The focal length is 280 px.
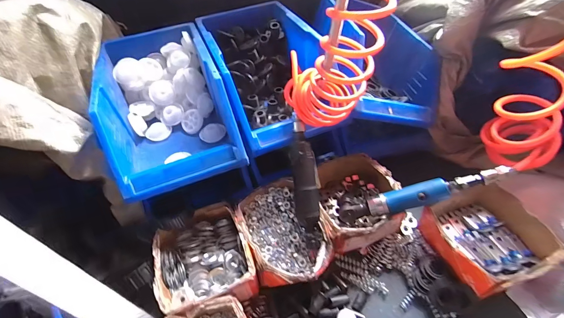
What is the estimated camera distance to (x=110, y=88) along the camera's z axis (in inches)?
19.57

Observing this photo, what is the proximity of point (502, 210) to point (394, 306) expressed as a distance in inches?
9.63

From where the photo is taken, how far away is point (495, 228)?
474 millimetres

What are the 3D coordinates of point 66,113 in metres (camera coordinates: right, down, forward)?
(-0.351, -0.074, 0.464)

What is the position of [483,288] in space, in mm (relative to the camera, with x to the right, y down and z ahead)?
(289, 186, 408)

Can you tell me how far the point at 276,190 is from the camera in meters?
0.548

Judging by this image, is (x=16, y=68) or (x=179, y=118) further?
(x=179, y=118)

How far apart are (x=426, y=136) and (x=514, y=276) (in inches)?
12.22

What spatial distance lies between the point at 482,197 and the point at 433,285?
0.619 ft

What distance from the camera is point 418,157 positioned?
650 millimetres

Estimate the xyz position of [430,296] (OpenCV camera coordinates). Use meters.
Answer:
(0.226, 0.209, 0.433)

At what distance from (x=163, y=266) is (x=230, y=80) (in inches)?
12.55

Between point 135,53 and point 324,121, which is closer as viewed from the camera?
point 324,121

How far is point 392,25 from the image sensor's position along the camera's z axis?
674 millimetres

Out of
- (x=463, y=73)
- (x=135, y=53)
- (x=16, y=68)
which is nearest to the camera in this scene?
(x=16, y=68)

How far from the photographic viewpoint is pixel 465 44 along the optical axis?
20.28 inches

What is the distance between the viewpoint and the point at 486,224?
487mm

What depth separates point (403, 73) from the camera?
2.052 feet

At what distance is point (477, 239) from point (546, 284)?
9.5 centimetres

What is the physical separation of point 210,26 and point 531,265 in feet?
2.360

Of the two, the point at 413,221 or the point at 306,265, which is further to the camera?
the point at 413,221

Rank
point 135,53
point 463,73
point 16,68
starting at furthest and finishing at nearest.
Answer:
point 135,53, point 463,73, point 16,68

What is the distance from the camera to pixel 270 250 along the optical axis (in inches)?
19.54
